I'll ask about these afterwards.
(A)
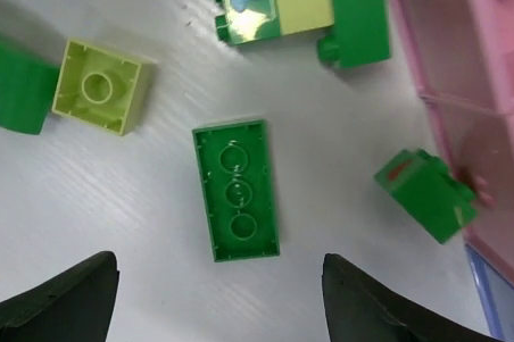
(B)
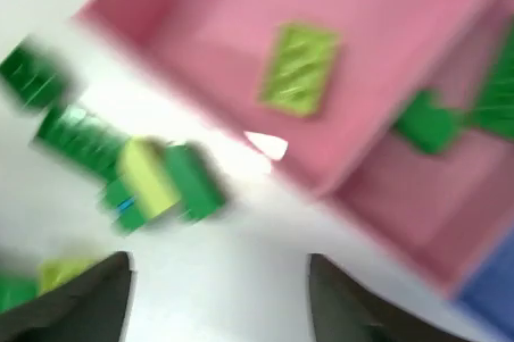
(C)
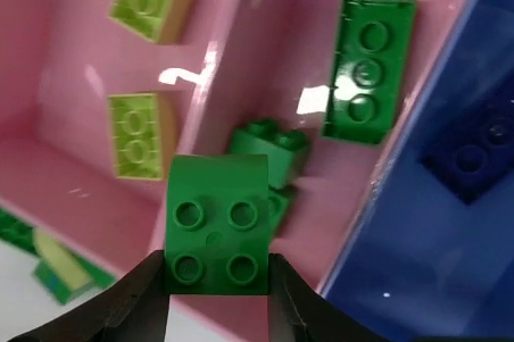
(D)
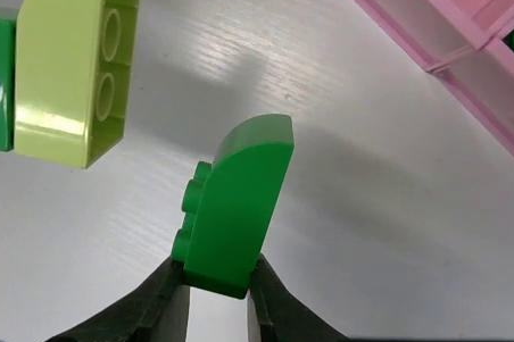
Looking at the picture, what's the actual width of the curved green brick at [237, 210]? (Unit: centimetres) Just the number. 2.4
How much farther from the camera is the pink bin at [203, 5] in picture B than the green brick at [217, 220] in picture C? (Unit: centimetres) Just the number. 14.4
